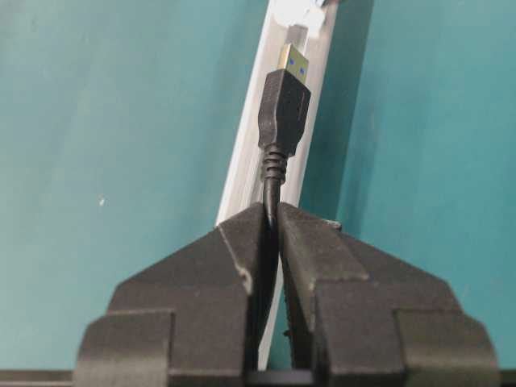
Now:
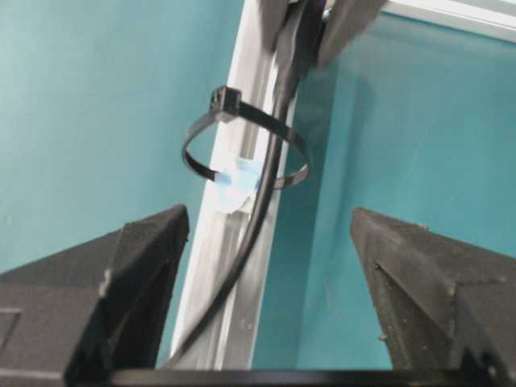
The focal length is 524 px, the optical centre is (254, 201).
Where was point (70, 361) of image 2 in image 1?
on the gripper
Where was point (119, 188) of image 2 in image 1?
[181, 17]
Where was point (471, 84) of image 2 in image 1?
out of view
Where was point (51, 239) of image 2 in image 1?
[120, 57]
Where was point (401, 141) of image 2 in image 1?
out of view
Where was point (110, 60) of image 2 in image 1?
out of view
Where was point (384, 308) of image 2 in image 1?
on the gripper
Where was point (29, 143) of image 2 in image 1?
out of view
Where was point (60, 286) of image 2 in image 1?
on the gripper
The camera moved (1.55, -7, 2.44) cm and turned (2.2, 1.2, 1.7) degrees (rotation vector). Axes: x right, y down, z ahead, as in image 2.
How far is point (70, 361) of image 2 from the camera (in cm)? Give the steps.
In image 1: it moves with the camera, so can't triangulate
Depth by eye: about 6.5 cm
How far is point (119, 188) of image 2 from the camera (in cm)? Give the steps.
In image 1: (181, 17)
Lens distortion: small
With the camera's turn undone = (181, 17) rotated by (-2.2, -1.2, -1.7) degrees = (166, 41)
Shift in y = 41 - 188 = -147 px
Pixels from centre = 41 - 201 = -160 px
Depth = (focal length * move down - pixels from centre * move ahead) / shift = (524 * (-7) - (-160) * 2.44) / (-147) = (-3668 - (-390.4)) / (-147) = -3277.6 / (-147) = 22.3 cm
